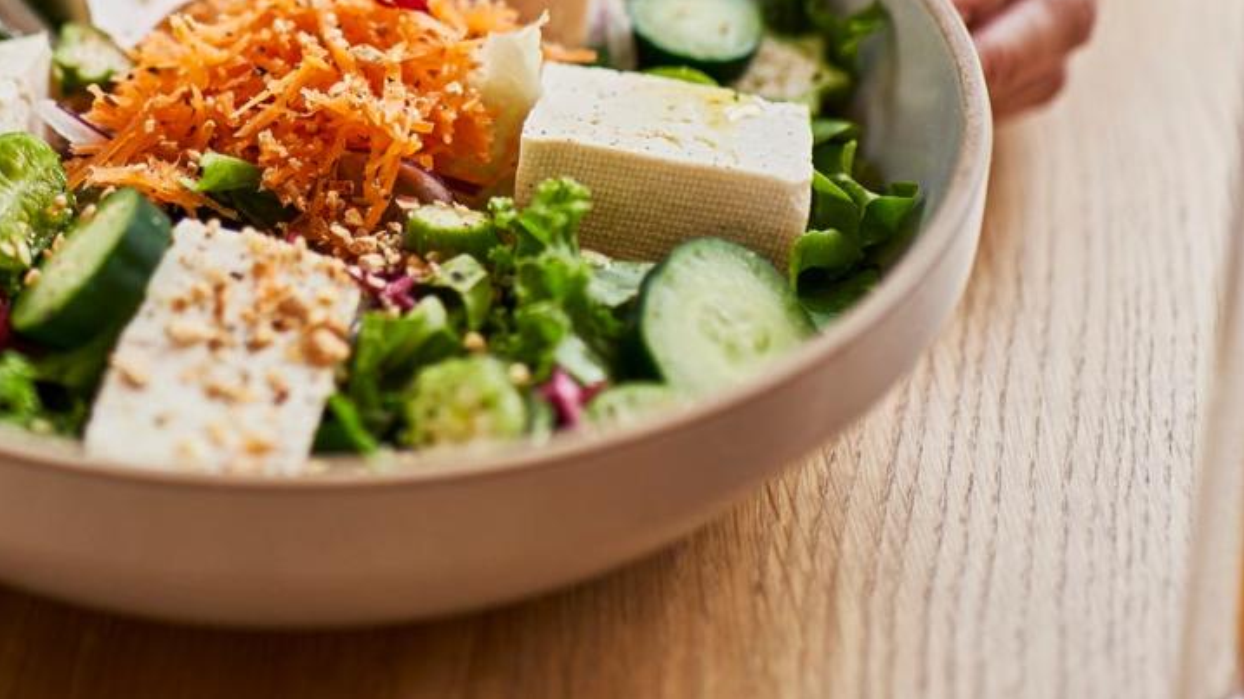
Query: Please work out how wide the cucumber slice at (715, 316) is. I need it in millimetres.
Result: 29 millimetres
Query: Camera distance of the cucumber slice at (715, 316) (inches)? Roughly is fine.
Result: 17 inches
